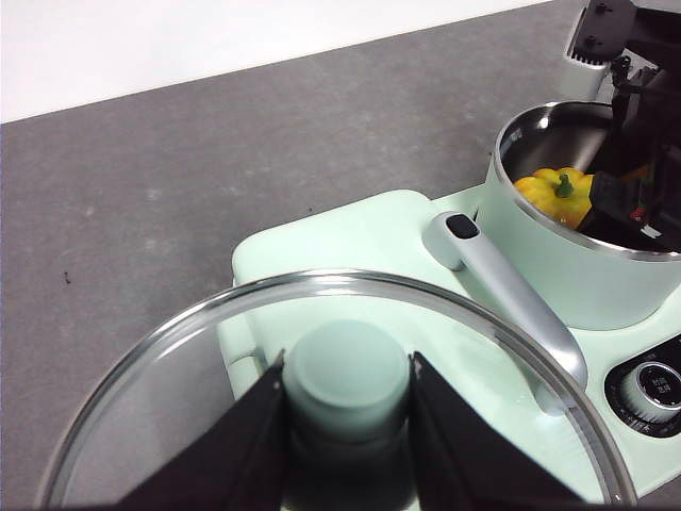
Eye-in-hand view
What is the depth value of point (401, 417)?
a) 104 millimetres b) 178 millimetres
a) 104 millimetres
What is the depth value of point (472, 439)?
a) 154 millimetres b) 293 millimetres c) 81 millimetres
c) 81 millimetres
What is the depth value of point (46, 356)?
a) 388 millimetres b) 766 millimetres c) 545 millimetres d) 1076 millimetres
a) 388 millimetres
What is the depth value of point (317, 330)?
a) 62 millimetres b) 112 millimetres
b) 112 millimetres
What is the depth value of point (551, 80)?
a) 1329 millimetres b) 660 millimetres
b) 660 millimetres
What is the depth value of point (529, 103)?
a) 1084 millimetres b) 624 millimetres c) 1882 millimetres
b) 624 millimetres
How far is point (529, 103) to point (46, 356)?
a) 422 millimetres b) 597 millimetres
b) 597 millimetres
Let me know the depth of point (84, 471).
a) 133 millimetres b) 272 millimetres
a) 133 millimetres
